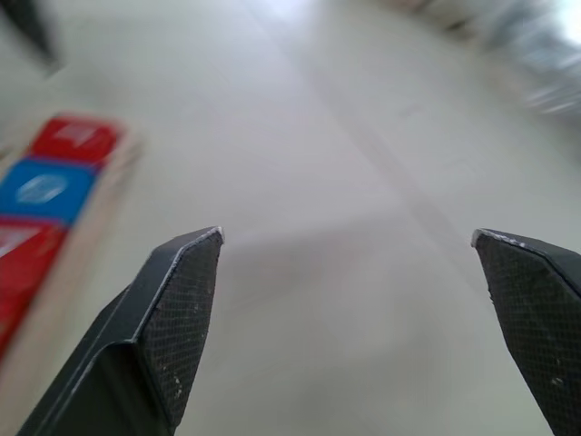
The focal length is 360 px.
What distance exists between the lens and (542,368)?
0.234 ft

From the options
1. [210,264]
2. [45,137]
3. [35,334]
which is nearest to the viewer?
[210,264]

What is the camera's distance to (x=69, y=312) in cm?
13.1

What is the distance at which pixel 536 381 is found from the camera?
0.073 m

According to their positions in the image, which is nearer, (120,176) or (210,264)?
(210,264)

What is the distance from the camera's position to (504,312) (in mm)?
86

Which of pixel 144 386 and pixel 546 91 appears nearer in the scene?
pixel 144 386

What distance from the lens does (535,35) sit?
235mm

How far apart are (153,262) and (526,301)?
7.9 cm

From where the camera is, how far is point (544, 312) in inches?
2.77

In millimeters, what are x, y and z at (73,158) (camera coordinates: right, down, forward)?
(-101, -28, 168)

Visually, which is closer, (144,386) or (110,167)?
(144,386)

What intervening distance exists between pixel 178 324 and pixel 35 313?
8.9 centimetres

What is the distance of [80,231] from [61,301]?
0.032 metres

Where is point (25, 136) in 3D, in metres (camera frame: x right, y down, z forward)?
(-0.132, -0.041, 0.179)

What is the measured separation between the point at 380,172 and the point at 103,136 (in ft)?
0.498

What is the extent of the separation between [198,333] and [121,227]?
99mm

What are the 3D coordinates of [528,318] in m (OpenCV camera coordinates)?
(0.052, 0.022, 0.075)

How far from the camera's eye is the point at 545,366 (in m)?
0.071

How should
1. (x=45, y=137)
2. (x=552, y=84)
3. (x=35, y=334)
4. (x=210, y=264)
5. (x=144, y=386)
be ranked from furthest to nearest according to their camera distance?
(x=552, y=84) > (x=45, y=137) > (x=35, y=334) > (x=210, y=264) > (x=144, y=386)

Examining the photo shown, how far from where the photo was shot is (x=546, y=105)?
0.238m

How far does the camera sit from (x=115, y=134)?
185 millimetres

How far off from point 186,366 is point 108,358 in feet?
0.069
